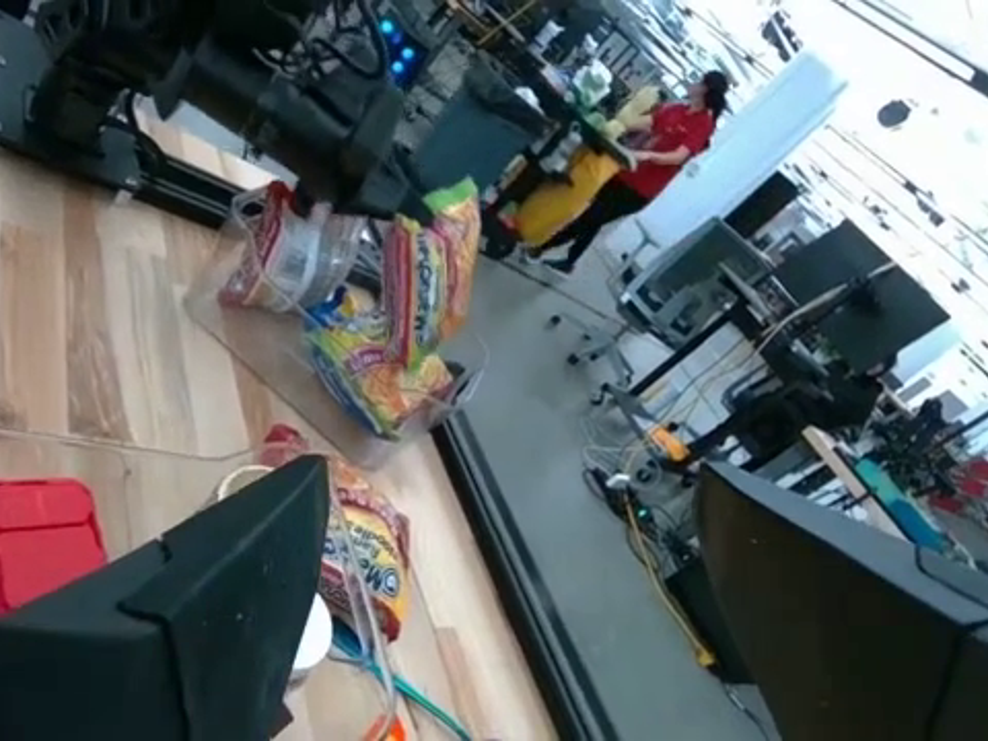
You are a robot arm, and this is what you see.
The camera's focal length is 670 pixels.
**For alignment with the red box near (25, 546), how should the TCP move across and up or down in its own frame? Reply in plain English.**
Relative to where the gripper currently aims, the red box near (25, 546) lies 7.3 inches to the left and 4.2 inches down.

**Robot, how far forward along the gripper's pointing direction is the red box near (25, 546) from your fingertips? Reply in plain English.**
To be level with the red box near (25, 546), the gripper must still advance 5.2 inches.

